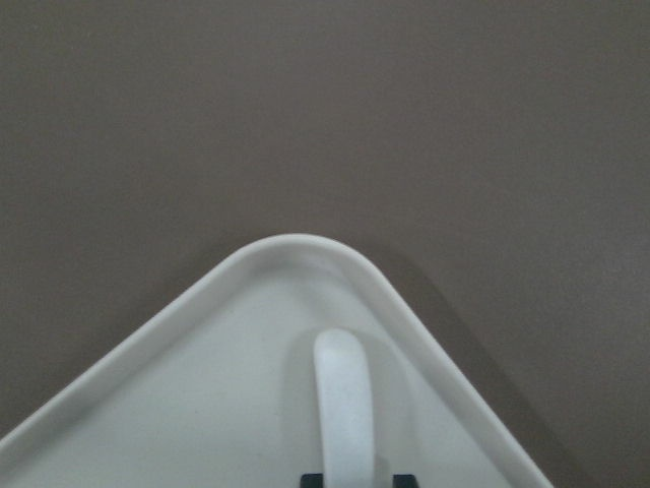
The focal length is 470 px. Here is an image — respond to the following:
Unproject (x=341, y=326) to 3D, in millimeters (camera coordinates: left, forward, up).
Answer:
(-5, 157, -27)

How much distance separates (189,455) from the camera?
0.515ft

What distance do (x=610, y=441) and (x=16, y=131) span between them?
22.8cm

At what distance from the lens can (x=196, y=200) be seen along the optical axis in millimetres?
159

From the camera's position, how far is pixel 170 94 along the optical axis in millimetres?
158

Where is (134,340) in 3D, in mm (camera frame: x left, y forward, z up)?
(63, 156, -31)

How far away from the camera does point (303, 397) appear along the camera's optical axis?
0.157 m

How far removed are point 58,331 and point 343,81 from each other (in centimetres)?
12.7

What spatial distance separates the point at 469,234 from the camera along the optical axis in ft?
0.529

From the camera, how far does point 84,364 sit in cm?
15.8

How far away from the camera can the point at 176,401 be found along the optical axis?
157 mm

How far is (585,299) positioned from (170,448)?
150 mm

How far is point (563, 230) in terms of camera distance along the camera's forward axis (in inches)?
6.39

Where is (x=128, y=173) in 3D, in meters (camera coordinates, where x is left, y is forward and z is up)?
(0.066, 0.158, 0.025)

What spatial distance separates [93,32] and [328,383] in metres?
0.140

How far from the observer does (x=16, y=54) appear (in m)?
0.156

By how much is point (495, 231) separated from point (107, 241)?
0.131 metres
